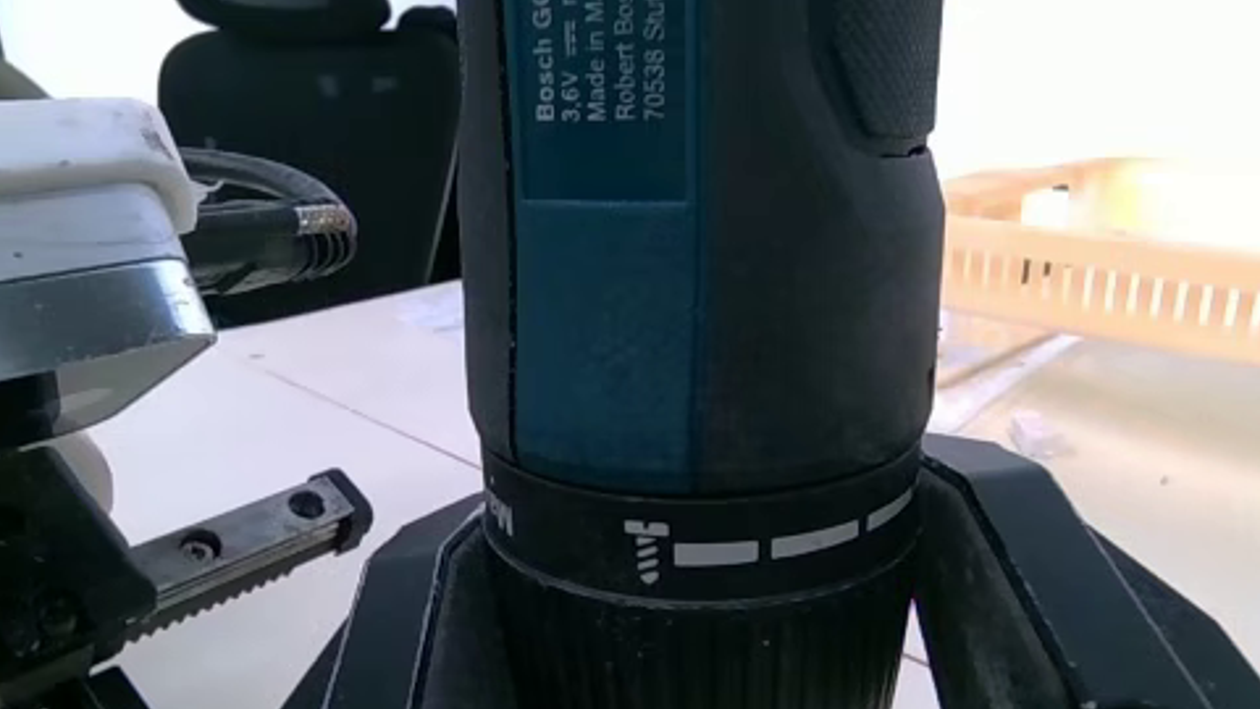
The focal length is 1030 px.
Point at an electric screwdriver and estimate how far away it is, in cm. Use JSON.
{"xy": [702, 214], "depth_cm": 6.7}
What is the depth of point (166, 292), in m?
0.105
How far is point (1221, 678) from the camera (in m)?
0.062
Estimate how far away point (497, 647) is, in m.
0.086
